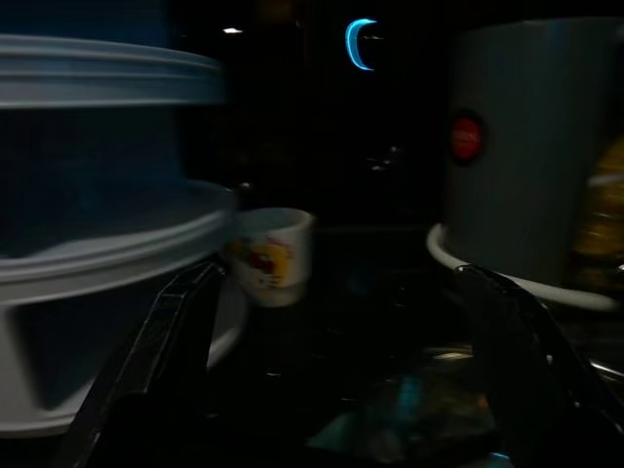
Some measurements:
farther from viewpoint point (x=106, y=93) vs point (x=527, y=337) ... point (x=106, y=93)
farther from camera (point (x=605, y=72) vs point (x=346, y=41)) ... point (x=346, y=41)
which nearer point (x=305, y=219) or point (x=23, y=398) ... point (x=23, y=398)
point (x=482, y=142) camera distance (meters) ... 0.324
